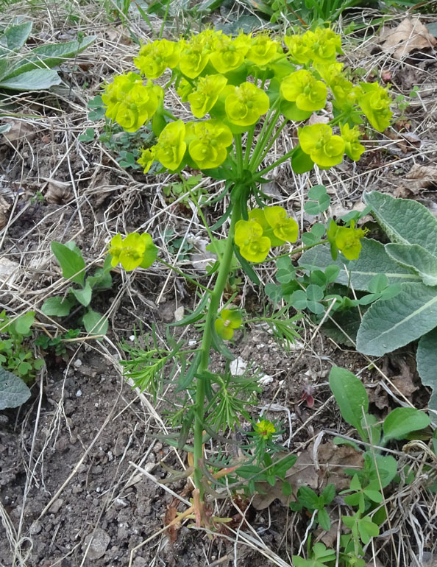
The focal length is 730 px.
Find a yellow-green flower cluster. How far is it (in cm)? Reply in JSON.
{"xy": [243, 96], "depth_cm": 27.5}
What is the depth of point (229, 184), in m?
0.304
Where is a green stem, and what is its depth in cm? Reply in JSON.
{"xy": [209, 342], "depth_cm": 33.6}
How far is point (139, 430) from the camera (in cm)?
43.2
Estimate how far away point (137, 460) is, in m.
0.418
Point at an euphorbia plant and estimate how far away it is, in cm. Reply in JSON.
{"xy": [238, 153], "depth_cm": 29.4}
